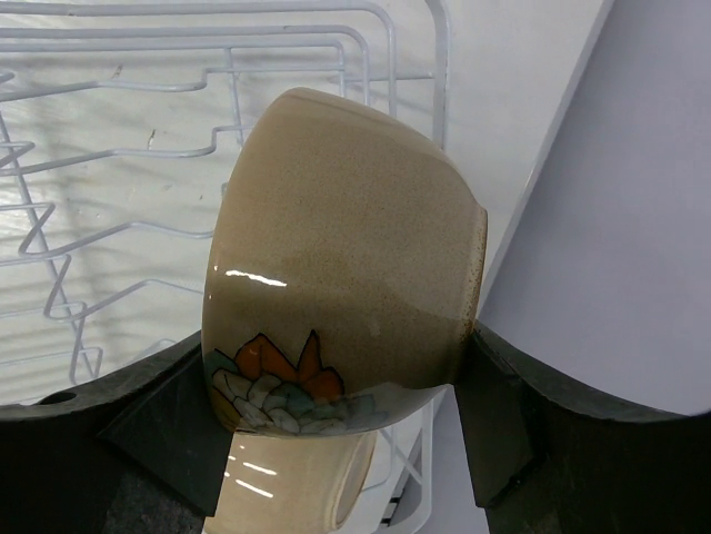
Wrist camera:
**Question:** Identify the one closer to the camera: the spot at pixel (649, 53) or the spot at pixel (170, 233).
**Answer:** The spot at pixel (170, 233)

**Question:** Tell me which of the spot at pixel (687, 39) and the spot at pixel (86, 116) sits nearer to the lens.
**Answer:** The spot at pixel (86, 116)

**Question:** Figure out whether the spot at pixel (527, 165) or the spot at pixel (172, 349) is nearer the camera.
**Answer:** The spot at pixel (172, 349)

